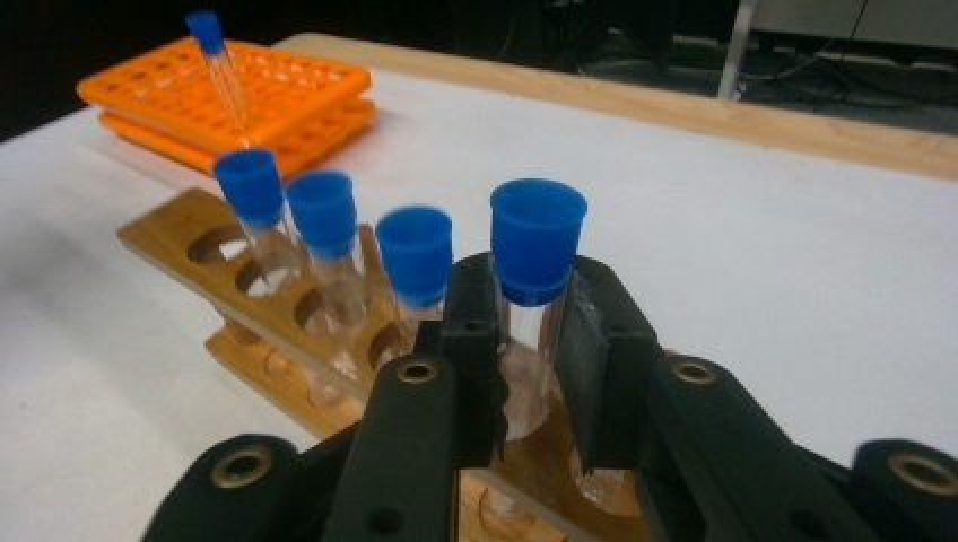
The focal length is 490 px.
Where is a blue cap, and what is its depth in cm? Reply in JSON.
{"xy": [541, 208], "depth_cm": 7.4}
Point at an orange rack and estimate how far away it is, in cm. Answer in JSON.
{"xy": [154, 93], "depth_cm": 38.8}
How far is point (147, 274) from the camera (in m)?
0.30
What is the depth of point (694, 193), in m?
0.30
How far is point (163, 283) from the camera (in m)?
0.29
